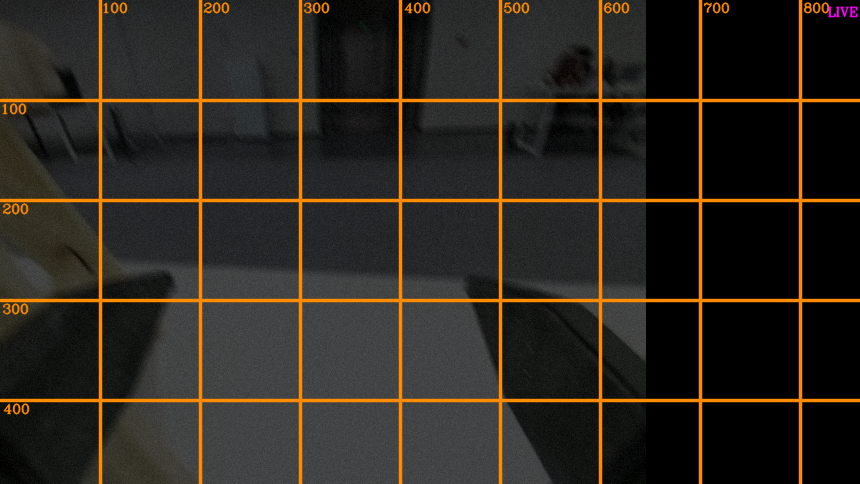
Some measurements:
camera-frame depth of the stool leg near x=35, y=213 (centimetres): 18.9
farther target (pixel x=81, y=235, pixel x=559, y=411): pixel x=81, y=235
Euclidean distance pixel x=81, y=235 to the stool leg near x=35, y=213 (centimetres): 2.7
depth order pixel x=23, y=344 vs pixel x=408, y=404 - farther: pixel x=408, y=404
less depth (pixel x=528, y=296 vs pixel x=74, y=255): pixel x=528, y=296
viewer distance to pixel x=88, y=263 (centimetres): 21.8
